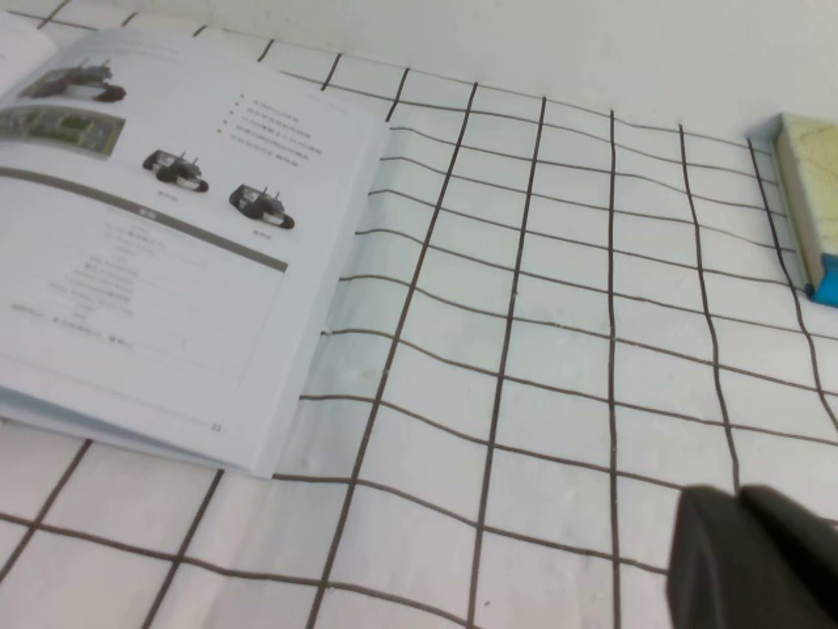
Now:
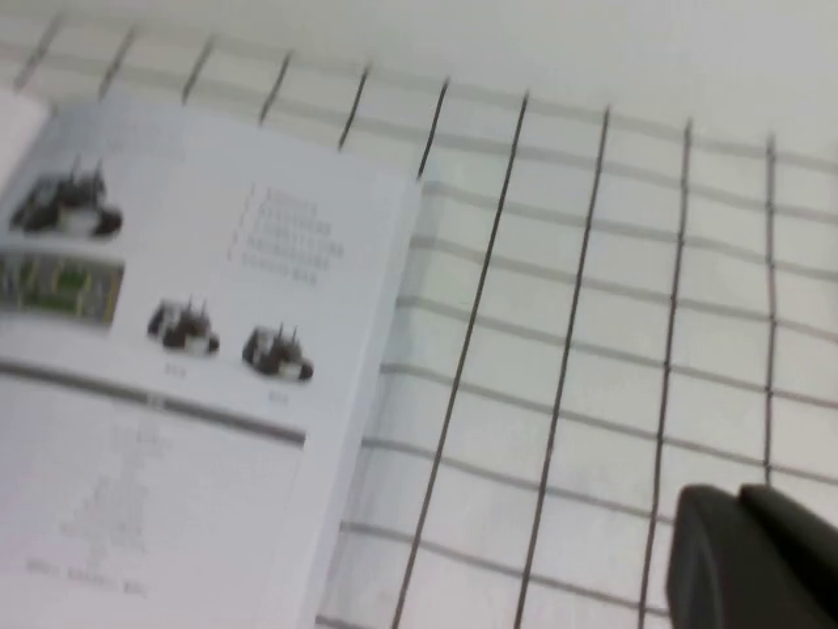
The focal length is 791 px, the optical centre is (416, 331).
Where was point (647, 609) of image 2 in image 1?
[616, 403]
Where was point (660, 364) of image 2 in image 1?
[605, 248]
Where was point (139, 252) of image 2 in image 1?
[139, 115]
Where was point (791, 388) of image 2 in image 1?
[719, 268]
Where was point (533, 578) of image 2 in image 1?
[508, 378]
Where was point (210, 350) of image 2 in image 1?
[200, 190]
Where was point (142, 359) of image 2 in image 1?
[137, 183]
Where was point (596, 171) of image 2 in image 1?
[538, 130]
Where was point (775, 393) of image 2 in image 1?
[705, 270]
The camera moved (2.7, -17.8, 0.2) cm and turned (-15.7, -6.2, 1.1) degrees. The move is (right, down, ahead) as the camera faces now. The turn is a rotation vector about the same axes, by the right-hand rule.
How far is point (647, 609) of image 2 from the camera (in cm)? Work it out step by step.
Match in image 1: (616, 403)
Lens distortion: small
Corrected for the turn = (616, 403) rotated by (15.7, 6.2, -1.1) degrees = (713, 178)
Parallax in y = 178 - 609 = -431 px
Pixels from centre = 178 - 331 = -153 px
Depth = (focal length * move down - pixels from centre * move ahead) / parallax = (791 * (-17.8) - (-153) * 0.2) / (-431) = (-14079.8 - (-30.6)) / (-431) = -14049.2 / (-431) = 32.6 cm
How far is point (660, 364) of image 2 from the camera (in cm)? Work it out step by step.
Match in image 1: (605, 248)
Lens distortion: small
Corrected for the turn = (605, 248) rotated by (15.7, 6.2, -1.1) degrees = (712, 4)
Parallax in y = 4 - 364 = -360 px
Pixels from centre = 4 - 331 = -327 px
Depth = (focal length * move down - pixels from centre * move ahead) / parallax = (791 * (-17.8) - (-327) * 0.2) / (-360) = (-14079.8 - (-65.4)) / (-360) = -14014.4 / (-360) = 38.9 cm
